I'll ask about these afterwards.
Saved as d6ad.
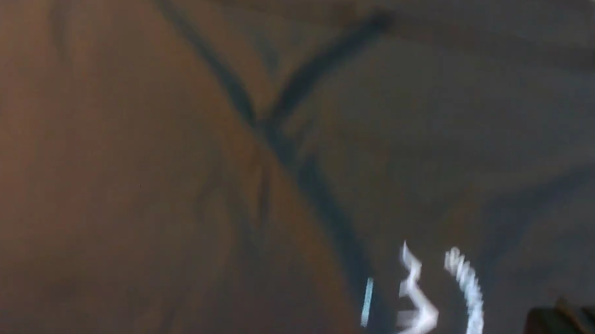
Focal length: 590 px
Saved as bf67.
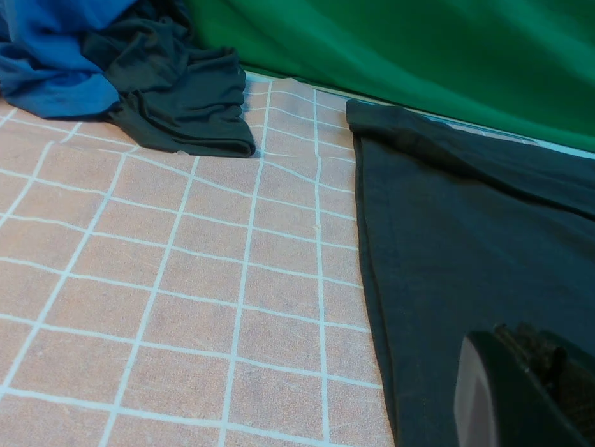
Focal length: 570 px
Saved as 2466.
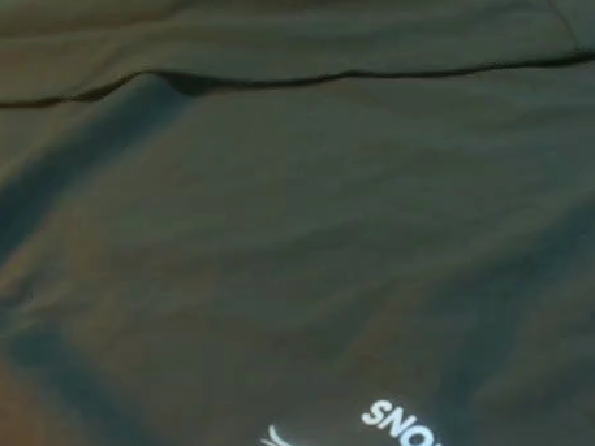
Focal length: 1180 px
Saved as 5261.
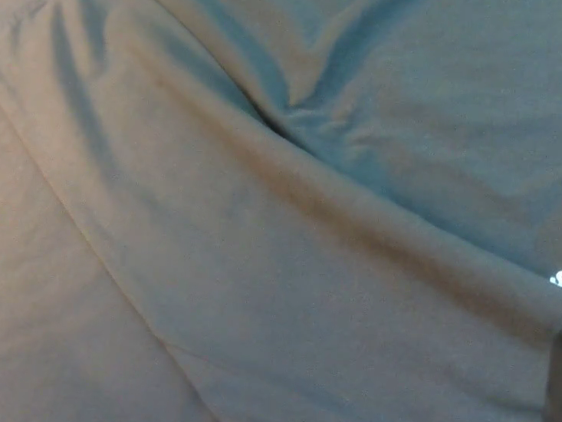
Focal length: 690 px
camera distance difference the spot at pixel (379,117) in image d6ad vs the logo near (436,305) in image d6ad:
3 inches
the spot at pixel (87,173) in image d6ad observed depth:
18 inches
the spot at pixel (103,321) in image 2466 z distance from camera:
16 inches
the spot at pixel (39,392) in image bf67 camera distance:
10 inches
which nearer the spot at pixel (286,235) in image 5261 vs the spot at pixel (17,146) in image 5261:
The spot at pixel (286,235) in image 5261
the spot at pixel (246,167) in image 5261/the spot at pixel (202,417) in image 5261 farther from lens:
The spot at pixel (246,167) in image 5261
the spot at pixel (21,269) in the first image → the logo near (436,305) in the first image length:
11 inches
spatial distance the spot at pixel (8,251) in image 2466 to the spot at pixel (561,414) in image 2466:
9 inches
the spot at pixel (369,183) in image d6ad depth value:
16 inches
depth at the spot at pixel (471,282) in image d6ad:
14 inches
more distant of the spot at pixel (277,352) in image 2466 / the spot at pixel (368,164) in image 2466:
The spot at pixel (368,164) in image 2466
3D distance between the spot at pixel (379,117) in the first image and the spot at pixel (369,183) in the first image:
2 inches
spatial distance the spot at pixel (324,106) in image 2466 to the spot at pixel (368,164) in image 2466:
2 inches
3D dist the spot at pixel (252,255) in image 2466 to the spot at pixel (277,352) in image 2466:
2 inches
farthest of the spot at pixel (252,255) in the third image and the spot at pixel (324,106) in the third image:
The spot at pixel (324,106) in the third image
